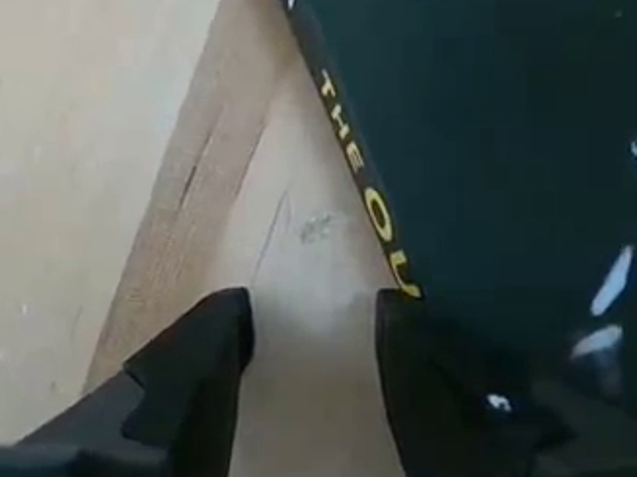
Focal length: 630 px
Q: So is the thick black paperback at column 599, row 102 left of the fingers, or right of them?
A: Right.
